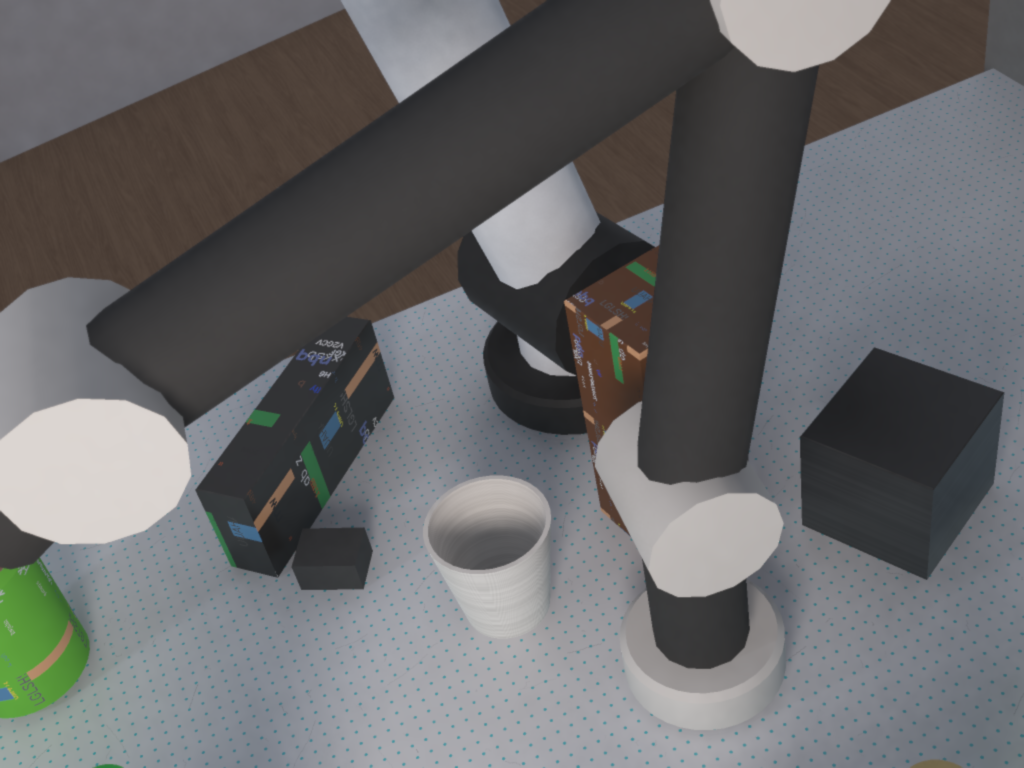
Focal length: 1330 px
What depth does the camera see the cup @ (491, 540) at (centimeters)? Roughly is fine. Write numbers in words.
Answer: Eighty-six centimetres.
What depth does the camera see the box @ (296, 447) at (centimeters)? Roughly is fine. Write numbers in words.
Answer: Ninety-one centimetres.
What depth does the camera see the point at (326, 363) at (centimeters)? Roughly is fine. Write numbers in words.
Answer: Ninety-five centimetres.
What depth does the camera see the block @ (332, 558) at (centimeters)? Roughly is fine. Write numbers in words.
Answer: Eighty-eight centimetres.
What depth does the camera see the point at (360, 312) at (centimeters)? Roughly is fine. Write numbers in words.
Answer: Two hundred fifty-three centimetres.
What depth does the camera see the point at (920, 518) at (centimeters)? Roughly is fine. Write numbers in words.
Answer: Seventy-nine centimetres.
